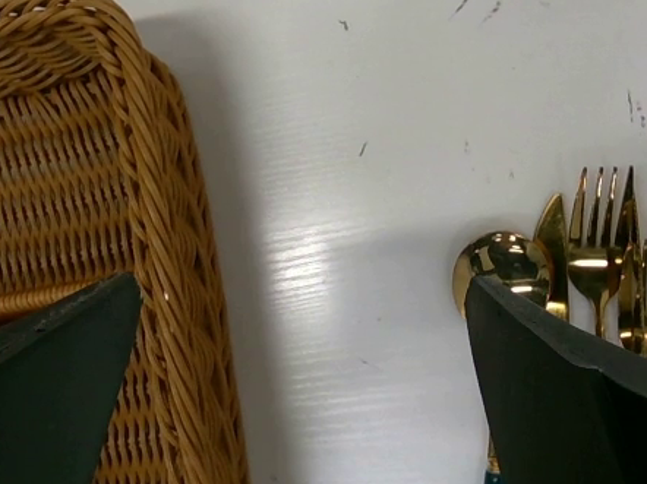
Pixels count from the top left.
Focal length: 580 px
[request] Which sits closer to the camera, the wicker tray located at (157,160) or the spot at (283,54), in this frame?
[A] the wicker tray located at (157,160)
[B] the spot at (283,54)
[reply] [A] the wicker tray located at (157,160)
[request] what is distance between the wicker tray located at (157,160) and the spot at (69,256)
[A] 204 millimetres
[B] 103 millimetres
[reply] [B] 103 millimetres
[request] Looking at this photo, is the spot at (6,277) farther from the camera than the spot at (76,10)?
[A] No
[B] Yes
[reply] [B] Yes
[request] Which one is closer up, the spot at (303,313) or the spot at (523,455)?
[A] the spot at (303,313)
[B] the spot at (523,455)
[reply] [B] the spot at (523,455)
[request] Which has the larger distance to the camera, the spot at (186,432) or the spot at (69,256)?
[A] the spot at (69,256)
[B] the spot at (186,432)
[reply] [A] the spot at (69,256)
[request] For the log: distance between the spot at (186,432) and the spot at (76,10)?
[A] 51 millimetres
[B] 93 millimetres
[C] 173 millimetres
[reply] [C] 173 millimetres
[request] How far is the spot at (6,277) located from the spot at (303,313)?
[A] 108 millimetres
[B] 158 millimetres
[reply] [B] 158 millimetres
[request] what's the real distance the spot at (523,455) to the spot at (283,54)
[A] 342 millimetres
[B] 542 millimetres
[C] 216 millimetres
[reply] [C] 216 millimetres
